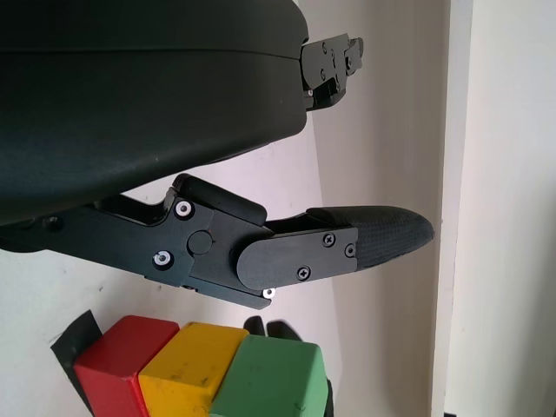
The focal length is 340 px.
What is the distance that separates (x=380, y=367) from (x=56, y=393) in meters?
0.706

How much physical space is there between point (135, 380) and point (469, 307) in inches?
24.21

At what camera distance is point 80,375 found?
17.9cm

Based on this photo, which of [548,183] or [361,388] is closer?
[548,183]

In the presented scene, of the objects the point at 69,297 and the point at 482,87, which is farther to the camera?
the point at 482,87

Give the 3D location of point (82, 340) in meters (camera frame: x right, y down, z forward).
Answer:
(-0.109, 0.075, 0.188)

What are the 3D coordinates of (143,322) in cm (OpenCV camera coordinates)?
(-8.0, 7.0, 20.3)

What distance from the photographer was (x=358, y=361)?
75.5cm

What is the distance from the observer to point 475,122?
483mm

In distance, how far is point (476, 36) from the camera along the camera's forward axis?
1.447ft

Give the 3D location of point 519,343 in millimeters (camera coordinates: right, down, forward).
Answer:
(434, 247, 604)

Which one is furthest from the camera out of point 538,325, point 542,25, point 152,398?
point 538,325

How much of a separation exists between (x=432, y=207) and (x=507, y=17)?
271 mm

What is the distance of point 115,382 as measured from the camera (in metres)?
0.169

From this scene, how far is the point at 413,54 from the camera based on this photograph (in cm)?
46.7

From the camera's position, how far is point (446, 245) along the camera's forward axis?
549 mm

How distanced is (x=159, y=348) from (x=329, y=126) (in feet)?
1.471

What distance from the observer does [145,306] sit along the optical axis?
0.238m

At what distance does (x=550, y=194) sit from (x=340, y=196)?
0.306m

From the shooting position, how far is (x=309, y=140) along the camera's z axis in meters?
0.556

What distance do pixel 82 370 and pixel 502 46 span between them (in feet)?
1.817

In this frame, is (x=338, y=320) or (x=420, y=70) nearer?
(x=420, y=70)

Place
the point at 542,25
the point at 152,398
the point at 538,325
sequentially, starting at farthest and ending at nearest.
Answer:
the point at 538,325 > the point at 542,25 > the point at 152,398
